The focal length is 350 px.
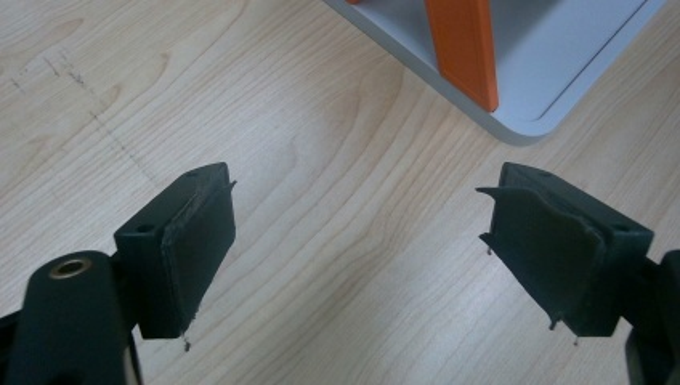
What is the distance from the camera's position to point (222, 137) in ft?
0.64

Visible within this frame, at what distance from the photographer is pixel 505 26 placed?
22.3 centimetres

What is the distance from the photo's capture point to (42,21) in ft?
0.71

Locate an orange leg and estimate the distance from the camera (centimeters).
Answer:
(464, 44), 17.5 centimeters

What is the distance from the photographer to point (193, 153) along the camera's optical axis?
192 millimetres

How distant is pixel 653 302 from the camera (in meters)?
0.07

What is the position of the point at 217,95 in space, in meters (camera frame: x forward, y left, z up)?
(0.205, 0.072, 0.057)

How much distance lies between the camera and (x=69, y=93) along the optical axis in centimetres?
20.0

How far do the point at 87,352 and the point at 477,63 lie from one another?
7.44 inches

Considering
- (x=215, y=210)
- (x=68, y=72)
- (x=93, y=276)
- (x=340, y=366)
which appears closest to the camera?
(x=93, y=276)

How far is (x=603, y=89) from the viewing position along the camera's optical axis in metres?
0.22

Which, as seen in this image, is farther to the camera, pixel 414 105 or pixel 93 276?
pixel 414 105

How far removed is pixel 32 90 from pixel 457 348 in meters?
0.27

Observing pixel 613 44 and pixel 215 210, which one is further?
pixel 613 44

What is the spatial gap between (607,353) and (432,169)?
123mm

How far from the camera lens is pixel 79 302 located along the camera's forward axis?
6.0cm

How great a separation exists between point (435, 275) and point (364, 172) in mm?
65

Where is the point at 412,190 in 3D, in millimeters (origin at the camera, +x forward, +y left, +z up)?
(191, -40, 1)
